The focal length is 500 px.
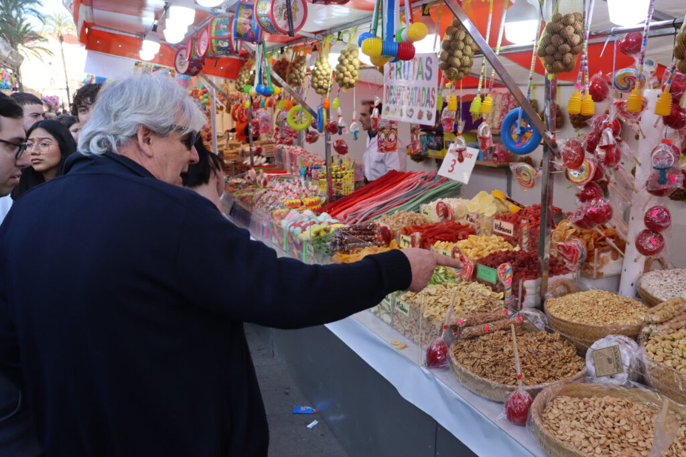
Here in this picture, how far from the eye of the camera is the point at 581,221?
1.98 meters

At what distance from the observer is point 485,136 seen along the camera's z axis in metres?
2.51

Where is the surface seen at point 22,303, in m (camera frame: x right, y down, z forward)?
(-0.72, 0.17, 1.12)

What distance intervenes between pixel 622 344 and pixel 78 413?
5.33 feet

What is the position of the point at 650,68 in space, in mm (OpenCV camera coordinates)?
(1249, -652, 2033)

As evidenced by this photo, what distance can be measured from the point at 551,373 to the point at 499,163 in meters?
5.06

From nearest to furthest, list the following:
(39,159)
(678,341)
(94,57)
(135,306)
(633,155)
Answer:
(135,306)
(678,341)
(633,155)
(39,159)
(94,57)

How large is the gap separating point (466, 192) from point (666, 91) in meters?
5.22

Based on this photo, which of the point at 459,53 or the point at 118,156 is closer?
the point at 118,156

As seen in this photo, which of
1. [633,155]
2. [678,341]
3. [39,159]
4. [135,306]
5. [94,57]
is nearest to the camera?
[135,306]

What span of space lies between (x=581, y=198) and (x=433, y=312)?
0.75 metres

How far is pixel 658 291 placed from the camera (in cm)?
202

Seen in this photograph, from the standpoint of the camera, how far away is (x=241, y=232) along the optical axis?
1.12m

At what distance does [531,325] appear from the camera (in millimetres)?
1979

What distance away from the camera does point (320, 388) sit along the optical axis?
9.82ft

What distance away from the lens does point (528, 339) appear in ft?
6.12

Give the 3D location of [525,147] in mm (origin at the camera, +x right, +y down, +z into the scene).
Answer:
(731, -326, 2002)

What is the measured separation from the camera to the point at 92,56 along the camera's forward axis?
5926mm

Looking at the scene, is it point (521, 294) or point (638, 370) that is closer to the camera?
point (638, 370)

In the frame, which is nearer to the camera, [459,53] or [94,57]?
[459,53]

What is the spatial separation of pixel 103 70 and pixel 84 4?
1777mm

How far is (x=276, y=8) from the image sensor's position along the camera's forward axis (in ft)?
9.34

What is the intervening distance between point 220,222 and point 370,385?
4.97ft
